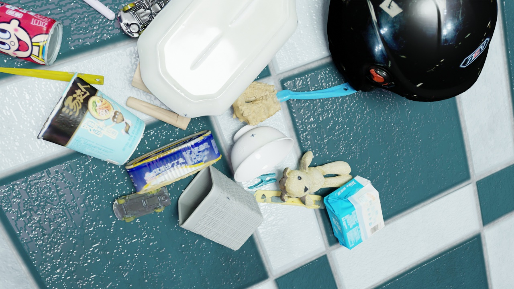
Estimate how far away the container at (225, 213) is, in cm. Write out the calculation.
Edges: (185, 189), (250, 235)
Real span across the line of sight ≈ 13.5 cm
Span in the image = √((250 - 185)² + (235 - 189)²) = 80 px
Focal length ≈ 370 px
Depth = focal length × real span / span in the image = 370 × 13.5 / 80 = 62.4 cm
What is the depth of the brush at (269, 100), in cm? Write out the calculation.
Edges: (237, 118), (346, 82)
Real span across the line of sight ≈ 20.0 cm
Span in the image = √((346 - 237)² + (118 - 82)²) = 115 px
Depth = focal length × real span / span in the image = 370 × 20.0 / 115 = 64.3 cm
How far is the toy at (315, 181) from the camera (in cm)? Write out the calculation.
Edges: (281, 200), (342, 161)
Real span across the line of sight ≈ 13.4 cm
Span in the image = √((342 - 281)² + (200 - 161)²) = 72 px
Depth = focal length × real span / span in the image = 370 × 13.4 / 72 = 68.9 cm
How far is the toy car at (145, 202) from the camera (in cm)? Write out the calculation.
Edges: (114, 212), (169, 194)
Real span across the line of sight ≈ 9.6 cm
Span in the image = √((169 - 114)² + (212 - 194)²) = 58 px
Depth = focal length × real span / span in the image = 370 × 9.6 / 58 = 61.2 cm
